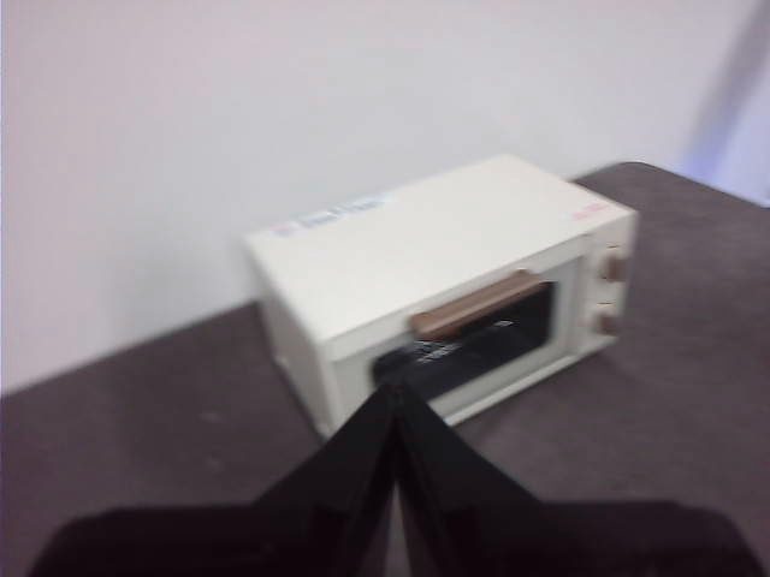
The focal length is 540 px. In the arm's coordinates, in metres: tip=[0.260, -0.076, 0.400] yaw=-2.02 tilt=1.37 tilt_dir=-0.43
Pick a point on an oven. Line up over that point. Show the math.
Oven: pixel (445, 281)
Spot straight below the gripper: below the image
Error right in the image ≈ 0.031 m
Error up in the image ≈ 0.334 m
Image right, in the arm's axes = (cos(yaw), sin(yaw)) = (cos(-2.02), sin(-2.02)) = (-0.434, -0.901)
Image up, in the arm's axes = (-sin(yaw), cos(yaw)) = (0.901, -0.434)
Move = error right * image right + error up * image up = 0.031 * (-0.434, -0.901) + 0.334 * (0.901, -0.434) = (0.287, -0.173) m
Target = tip + move = (0.260, -0.076) + (0.287, -0.173) = (0.547, -0.249) m
Distance to move = sqrt(0.287^2 + (-0.173)^2) = 0.335 m
Lined up to begin with (within 0.02 m)? 0.335 >= 0.02, so no
